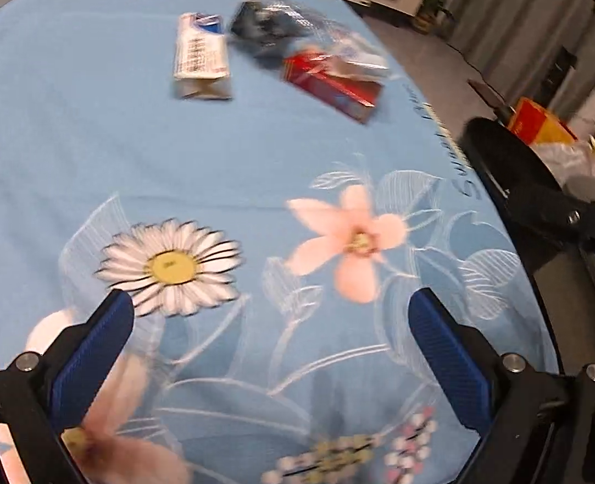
**What's the straight distance from the surface at (413, 128) over to the surface at (294, 439)?**
0.297 m.

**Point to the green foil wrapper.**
I don't see any green foil wrapper in this image.

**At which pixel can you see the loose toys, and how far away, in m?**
I can't tell, because I don't see any loose toys.

**At which pixel can you see the dark crinkled bag, and how far away, in m?**
(263, 25), 0.264 m

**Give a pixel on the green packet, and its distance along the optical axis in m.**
I don't see the green packet anywhere in the frame.

**How far does the surface at (308, 186) lie from the point of view of this shot?**
0.223 m.

